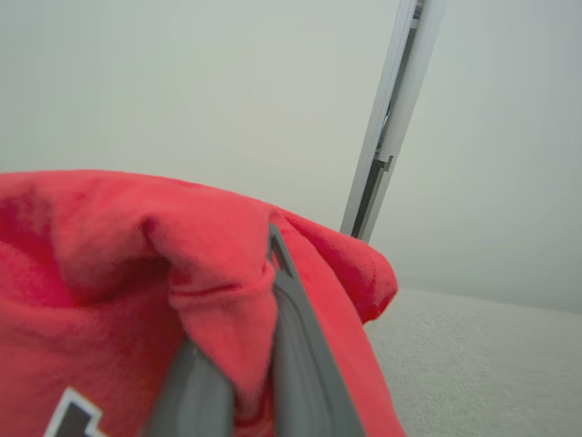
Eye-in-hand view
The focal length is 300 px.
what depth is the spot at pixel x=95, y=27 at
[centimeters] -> ~50.4 centimeters
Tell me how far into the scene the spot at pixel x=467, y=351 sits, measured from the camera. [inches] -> ~14.0 inches
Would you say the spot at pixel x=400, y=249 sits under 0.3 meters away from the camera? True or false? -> false
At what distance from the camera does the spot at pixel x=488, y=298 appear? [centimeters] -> ~82.4 centimeters
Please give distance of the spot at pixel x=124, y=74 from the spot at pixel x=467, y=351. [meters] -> ~0.707 meters
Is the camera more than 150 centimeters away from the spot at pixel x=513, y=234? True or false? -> false
